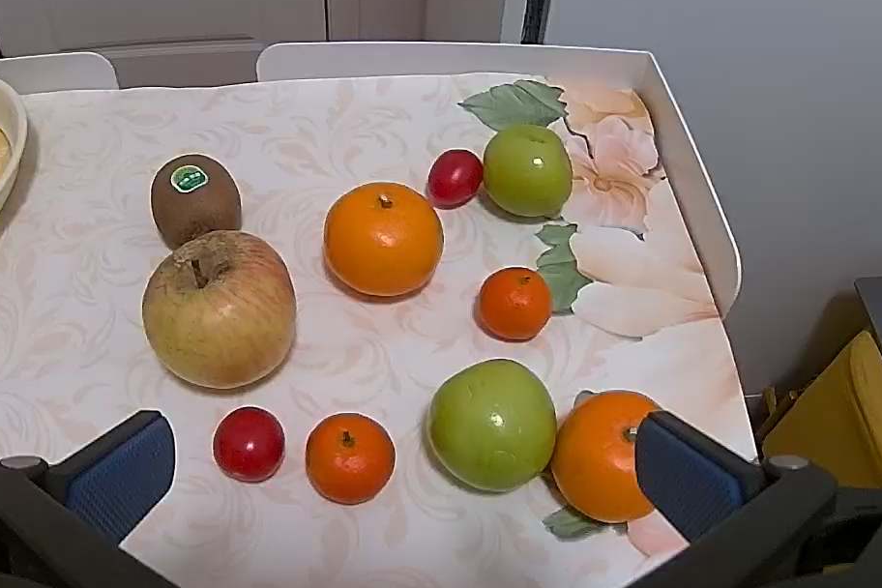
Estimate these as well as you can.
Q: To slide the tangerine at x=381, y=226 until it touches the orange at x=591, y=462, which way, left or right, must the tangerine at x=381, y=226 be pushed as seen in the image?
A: right
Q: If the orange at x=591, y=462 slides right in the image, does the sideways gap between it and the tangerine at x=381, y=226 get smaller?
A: no
